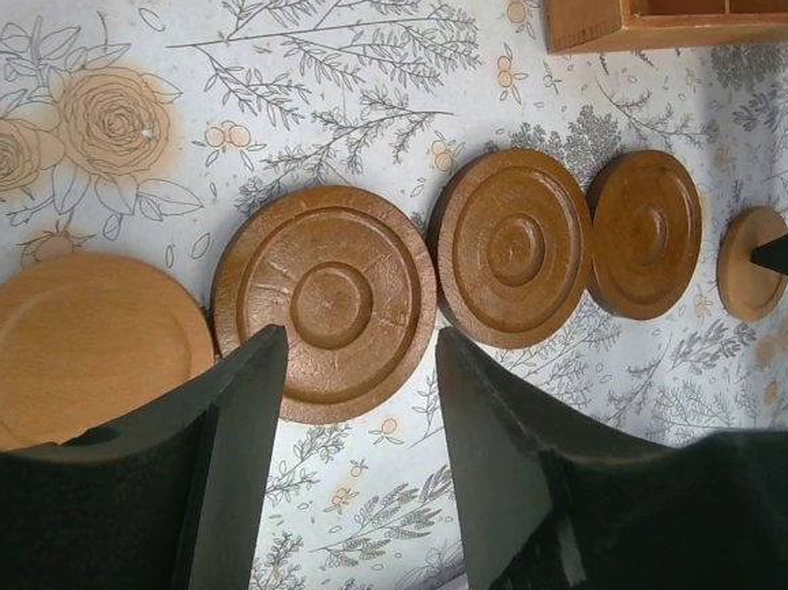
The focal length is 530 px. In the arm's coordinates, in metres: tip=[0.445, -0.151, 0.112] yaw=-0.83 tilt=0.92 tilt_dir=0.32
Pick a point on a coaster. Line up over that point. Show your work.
Coaster: pixel (329, 263)
Going straight down, the gripper lands at: (264, 301)
Offset right in the picture ~ 0.030 m
Offset up in the picture ~ 0.016 m
Picture right, in the arm's axes = (cos(yaw), sin(yaw)) = (cos(-0.83), sin(-0.83)) = (0.675, -0.738)
Picture up, in the arm's axes = (-sin(yaw), cos(yaw)) = (0.738, 0.675)
Move = offset right * picture right + offset up * picture up = 0.030 * (0.675, -0.738) + 0.016 * (0.738, 0.675) = (0.032, -0.011) m
Goal = tip + move = (0.445, -0.151) + (0.032, -0.011) = (0.477, -0.162) m
Length of the move = sqrt(0.032**2 + (-0.011)**2) = 0.034 m
Lined up before the move (within 0.02 m)? 0.034 >= 0.02, so no
